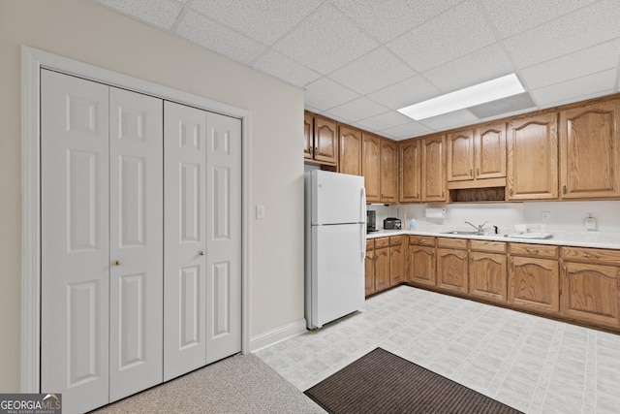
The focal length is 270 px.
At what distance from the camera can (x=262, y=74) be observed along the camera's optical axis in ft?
8.11

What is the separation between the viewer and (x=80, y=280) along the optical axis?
63.6 inches

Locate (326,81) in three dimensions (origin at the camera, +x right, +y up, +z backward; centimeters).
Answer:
(17, 122, -264)

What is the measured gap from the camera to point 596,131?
2.98 meters

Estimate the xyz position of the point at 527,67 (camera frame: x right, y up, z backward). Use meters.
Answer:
(1.88, 1.21, -2.34)

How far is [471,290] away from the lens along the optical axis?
3639 millimetres

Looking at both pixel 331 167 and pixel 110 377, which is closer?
pixel 110 377

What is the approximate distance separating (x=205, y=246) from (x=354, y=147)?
2.63 m

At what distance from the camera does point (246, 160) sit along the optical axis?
2.33 m

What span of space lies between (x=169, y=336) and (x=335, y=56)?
250cm

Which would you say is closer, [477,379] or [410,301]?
[477,379]

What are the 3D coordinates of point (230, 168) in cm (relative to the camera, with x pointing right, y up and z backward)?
(-67, 32, -226)

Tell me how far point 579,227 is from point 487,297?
1382 millimetres

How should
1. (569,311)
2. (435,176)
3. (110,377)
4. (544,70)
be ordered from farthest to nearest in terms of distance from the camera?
(435,176), (569,311), (544,70), (110,377)

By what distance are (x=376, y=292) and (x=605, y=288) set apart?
237 centimetres

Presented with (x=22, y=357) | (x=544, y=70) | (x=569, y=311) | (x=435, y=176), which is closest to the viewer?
(x=22, y=357)

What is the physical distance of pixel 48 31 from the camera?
153 centimetres

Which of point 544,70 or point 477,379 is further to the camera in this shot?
point 544,70

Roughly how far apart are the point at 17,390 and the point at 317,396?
166 cm

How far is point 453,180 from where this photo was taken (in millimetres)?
4105

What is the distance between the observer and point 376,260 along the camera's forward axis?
12.6ft

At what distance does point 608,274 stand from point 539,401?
190 centimetres

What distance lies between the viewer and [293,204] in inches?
107
